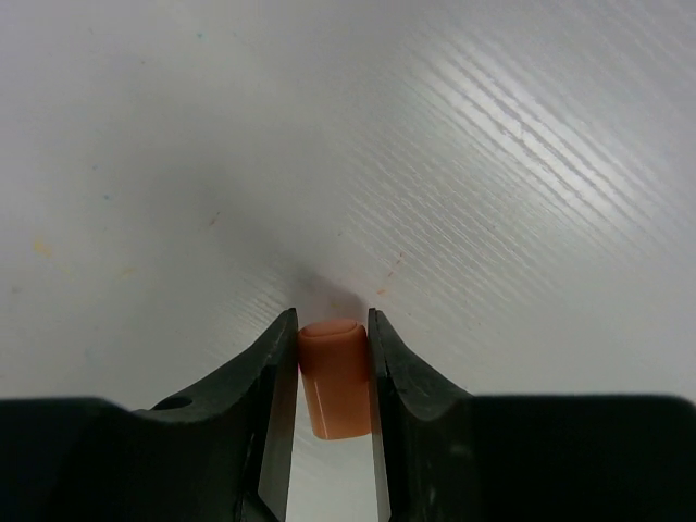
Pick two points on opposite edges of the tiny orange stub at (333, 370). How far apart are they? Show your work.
Physical size ≈ 4.0 cm
Endpoints: (331, 320), (336, 438)
Size in the image = sqrt((336 - 331)^2 + (438 - 320)^2) = 118 px
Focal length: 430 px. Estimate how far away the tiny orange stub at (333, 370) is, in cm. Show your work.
Depth = focal length * physical size / size in the image = 430 * 4.0 / 118 = 14.6 cm
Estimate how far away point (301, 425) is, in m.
0.173
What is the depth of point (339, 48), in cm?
13.4
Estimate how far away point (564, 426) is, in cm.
3.3
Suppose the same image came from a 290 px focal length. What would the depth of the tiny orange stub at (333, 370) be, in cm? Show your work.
Depth = focal length * physical size / size in the image = 290 * 4.0 / 118 = 9.8 cm
